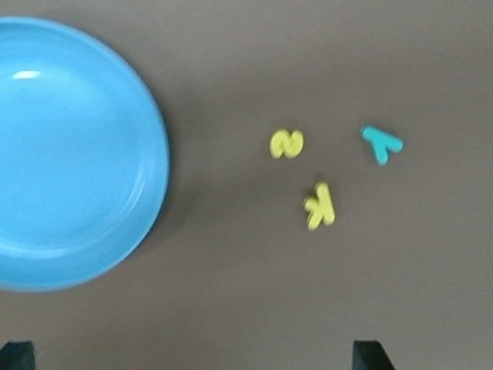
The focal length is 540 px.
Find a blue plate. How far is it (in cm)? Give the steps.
Position in the image: (22, 153)
Edges: (22, 18), (22, 290)
Span in pixels = 290 - 18 = 272 px
Real span ~ 19.8 cm
Distance from the camera = focal length * real span / span in pixels = 540 * 19.8 / 272 = 39.3 cm
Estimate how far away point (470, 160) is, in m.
0.436
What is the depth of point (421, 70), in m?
0.412
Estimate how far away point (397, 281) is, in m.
0.459
